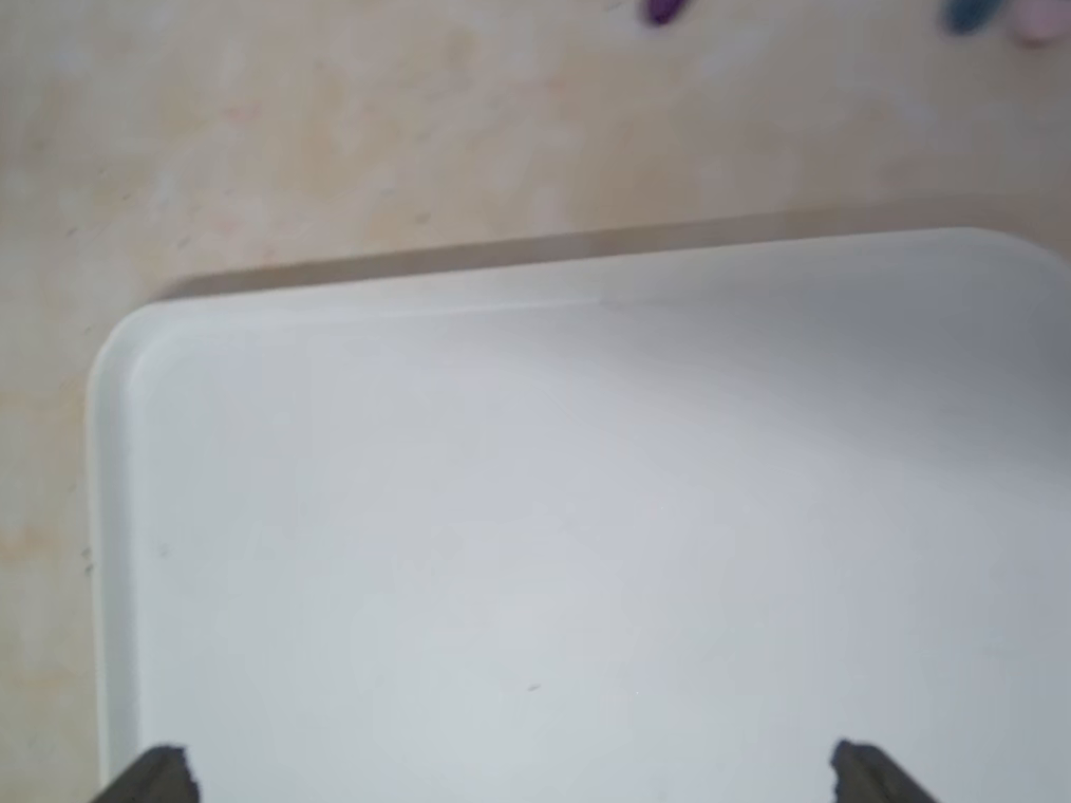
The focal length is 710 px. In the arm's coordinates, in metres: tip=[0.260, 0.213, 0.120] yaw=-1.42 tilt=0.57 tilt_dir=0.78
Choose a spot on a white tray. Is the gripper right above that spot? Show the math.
White tray: at (613, 452)
Spot straight below the gripper: (682, 529)
Error right in the picture ≈ -0.019 m
Error up in the picture ≈ 0.018 m
Picture right, in the arm's axes = (cos(yaw), sin(yaw)) = (cos(-1.42), sin(-1.42)) = (0.150, -0.989)
Picture up, in the arm's axes = (-sin(yaw), cos(yaw)) = (0.989, 0.150)
Move = error right × picture right + error up × picture up = -0.019 × (0.150, -0.989) + 0.018 × (0.989, 0.150) = (0.015, 0.021) m
Target = tip + move = (0.260, 0.213) + (0.015, 0.021) = (0.275, 0.234) m
Length of the move = √(0.015² + 0.021²) = 0.026 m
Lined up (within 0.02 m)? 0.026 ≥ 0.02, so no
